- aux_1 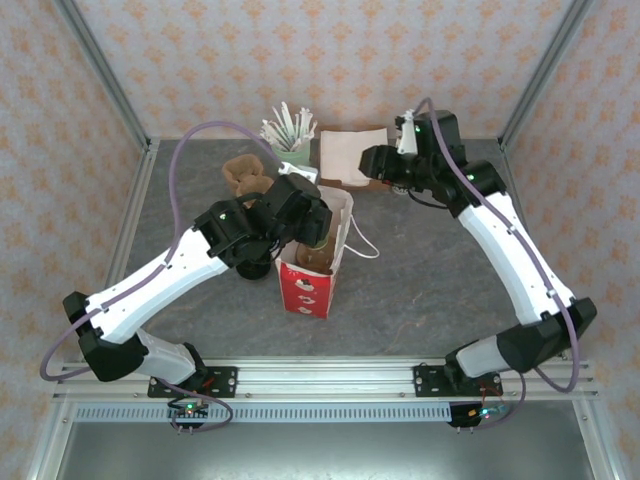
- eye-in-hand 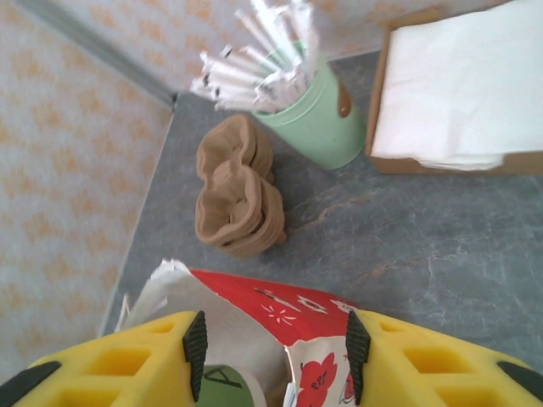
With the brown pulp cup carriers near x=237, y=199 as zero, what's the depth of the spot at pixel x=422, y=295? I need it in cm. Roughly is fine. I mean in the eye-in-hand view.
That's about -11 centimetres.

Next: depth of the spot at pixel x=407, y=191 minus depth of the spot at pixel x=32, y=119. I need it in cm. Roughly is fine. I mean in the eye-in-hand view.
Estimated -21 centimetres.

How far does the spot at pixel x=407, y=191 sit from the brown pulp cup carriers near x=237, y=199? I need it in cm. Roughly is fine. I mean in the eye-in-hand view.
Looks like 23 centimetres.

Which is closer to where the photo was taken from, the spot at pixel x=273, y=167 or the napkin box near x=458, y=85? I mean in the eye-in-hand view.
The napkin box near x=458, y=85 is closest.

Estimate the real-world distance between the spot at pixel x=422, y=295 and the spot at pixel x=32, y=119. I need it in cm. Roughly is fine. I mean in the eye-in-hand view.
Roughly 74 centimetres.

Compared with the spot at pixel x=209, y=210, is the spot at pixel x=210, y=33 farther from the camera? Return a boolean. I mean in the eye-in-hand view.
True

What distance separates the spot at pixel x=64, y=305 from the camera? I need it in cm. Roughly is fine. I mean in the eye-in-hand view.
Its depth is about 70 centimetres.

